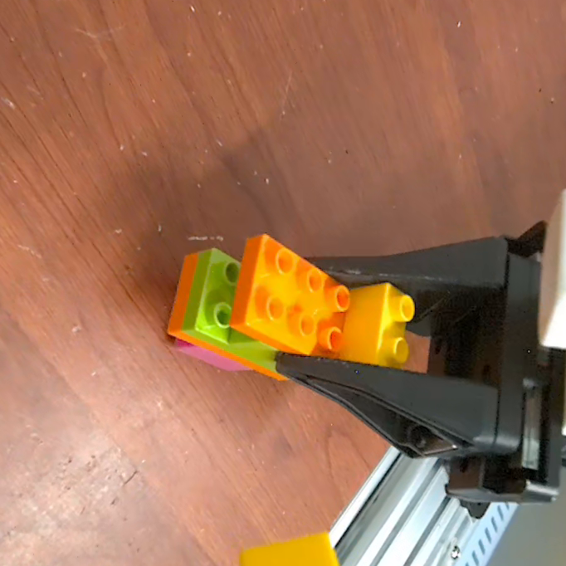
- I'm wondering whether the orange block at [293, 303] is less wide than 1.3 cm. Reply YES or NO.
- NO
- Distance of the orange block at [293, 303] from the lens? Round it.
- 20 cm
